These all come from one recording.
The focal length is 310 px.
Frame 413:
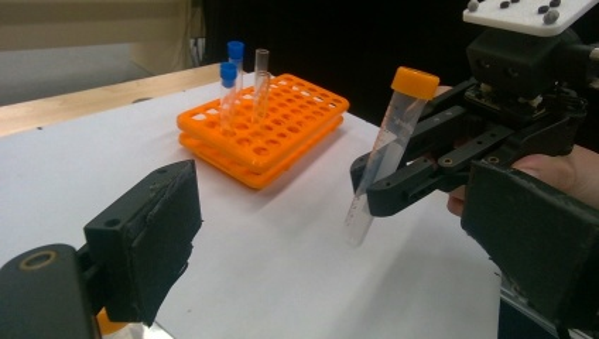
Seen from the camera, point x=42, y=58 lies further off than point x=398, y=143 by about 1.62m.
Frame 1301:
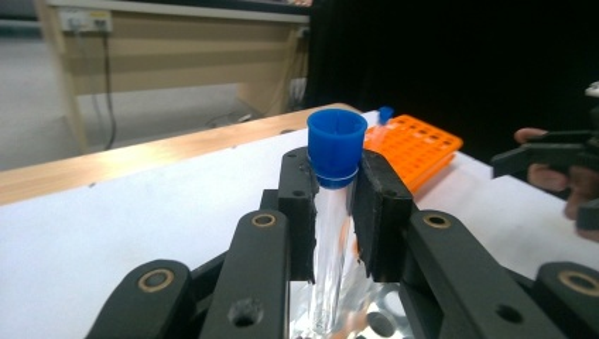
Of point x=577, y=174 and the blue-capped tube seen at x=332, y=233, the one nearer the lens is the blue-capped tube seen at x=332, y=233.
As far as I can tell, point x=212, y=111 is 2.12m from the camera.
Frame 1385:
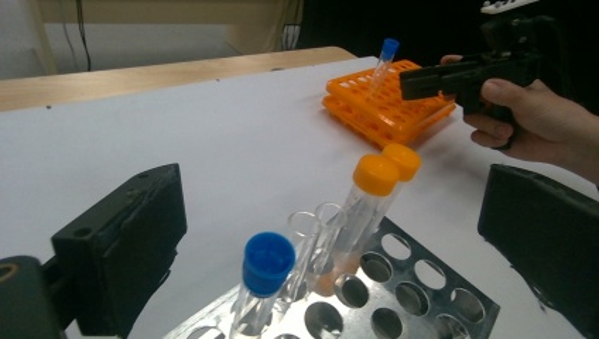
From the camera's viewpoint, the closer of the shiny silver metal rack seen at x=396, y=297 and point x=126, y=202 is point x=126, y=202.
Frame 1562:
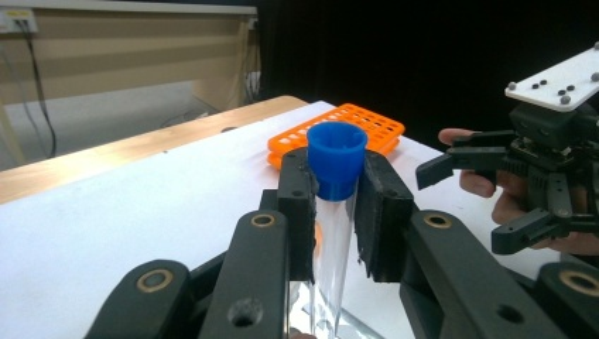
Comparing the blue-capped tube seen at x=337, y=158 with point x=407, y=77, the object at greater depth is point x=407, y=77.
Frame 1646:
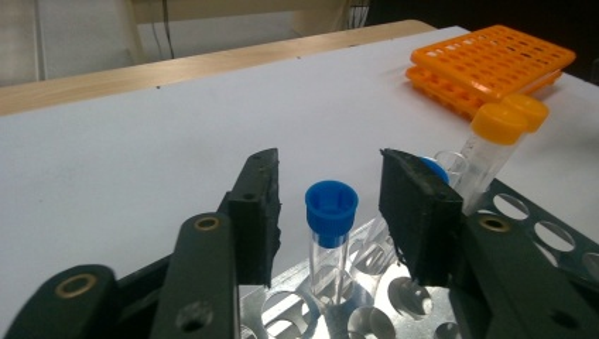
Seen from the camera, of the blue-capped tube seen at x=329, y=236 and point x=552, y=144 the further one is point x=552, y=144.
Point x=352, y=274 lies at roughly 0.13m from the camera.
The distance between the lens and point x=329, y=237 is 0.09m.
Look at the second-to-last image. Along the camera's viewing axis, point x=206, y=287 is 0.07m out.
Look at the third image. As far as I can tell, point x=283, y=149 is 0.35m from the camera.
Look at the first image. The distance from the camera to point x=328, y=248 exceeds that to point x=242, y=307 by 0.06m.
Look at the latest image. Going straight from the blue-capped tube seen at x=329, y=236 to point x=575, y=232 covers 0.16m.
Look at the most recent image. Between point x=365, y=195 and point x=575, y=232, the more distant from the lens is point x=365, y=195.
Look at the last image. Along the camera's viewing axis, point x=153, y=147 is 0.28m out.
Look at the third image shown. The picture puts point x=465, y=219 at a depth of 0.33m.
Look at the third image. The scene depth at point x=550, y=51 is 0.32m.
